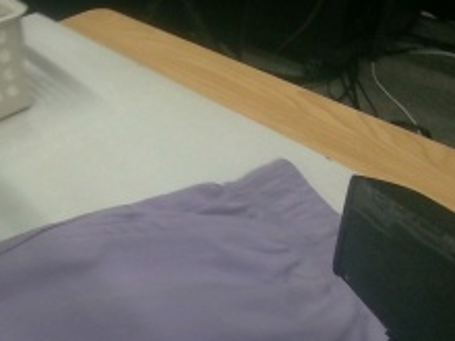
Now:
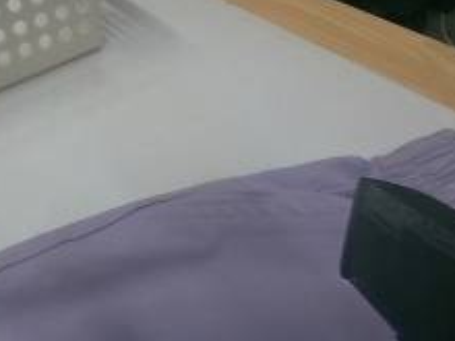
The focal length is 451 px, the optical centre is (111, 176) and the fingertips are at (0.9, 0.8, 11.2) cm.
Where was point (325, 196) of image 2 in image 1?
[187, 214]
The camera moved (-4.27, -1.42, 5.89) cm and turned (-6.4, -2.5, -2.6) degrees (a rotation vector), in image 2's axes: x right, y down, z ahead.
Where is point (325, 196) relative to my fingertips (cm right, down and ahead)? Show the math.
Same point in image 1: (187, 214)
Lens distortion: small
With the camera's turn undone = (187, 214) rotated by (6.4, 2.5, 2.6) degrees = (206, 168)
Shift in x = 206 - 325 = -119 px
Pixels from centre = 206 - 111 = 95 px
Depth = (focal length × move right - pixels from centre × move ahead) / shift = (451 × (-4.27) - 95 × 5.89) / (-119) = (-1925.77 - 559.55) / (-119) = -2485.32 / (-119) = 20.9 cm
Right of the camera = (x - centre x) × depth / focal length = (325 - 111) × 20.9 / 451 = 9.9 cm
Down from the camera = (y - centre y) × depth / focal length = (196 - 176) × 20.9 / 451 = 0.9 cm
From the fingertips = (right, down, depth) - fingertips = (9.9, 0.9, 20.9) - (0.9, 0.8, 11.2) = (9.0, 0.1, 9.7) cm
Between the fingers? no
